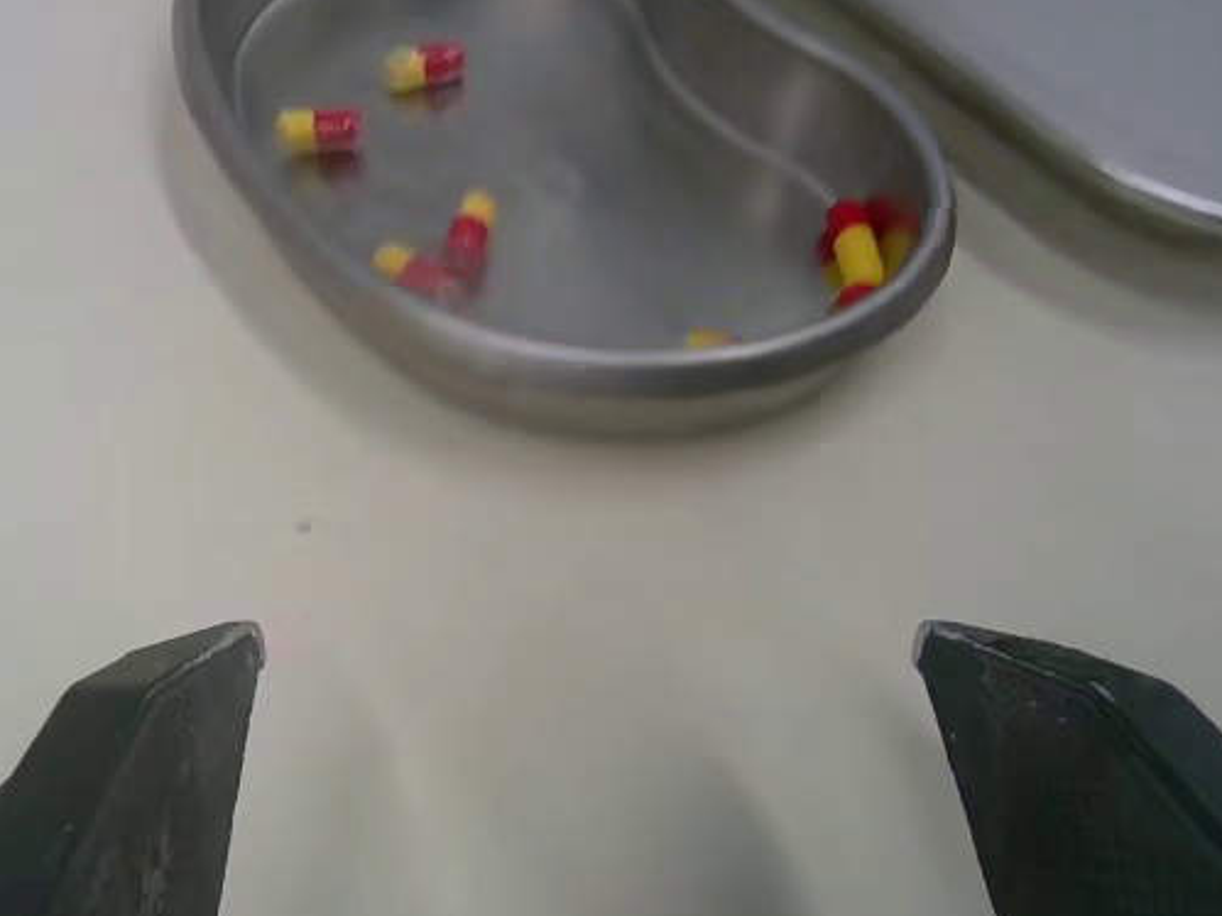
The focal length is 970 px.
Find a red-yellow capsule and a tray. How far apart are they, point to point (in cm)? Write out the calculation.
Red-yellow capsule: pixel (427, 64), depth ≈ 20.1 cm
Tray: pixel (662, 138), depth ≈ 19.2 cm
Gap across the image ≈ 5.1 cm
Depth gap = 20.1 − 19.2 = 0.9 cm
Distance = √(gap across the image² + depth gap²) = √(5.1² + 0.9²) = 5.2 cm
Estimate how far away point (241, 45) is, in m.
0.204
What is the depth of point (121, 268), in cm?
17.4
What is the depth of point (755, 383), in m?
0.145
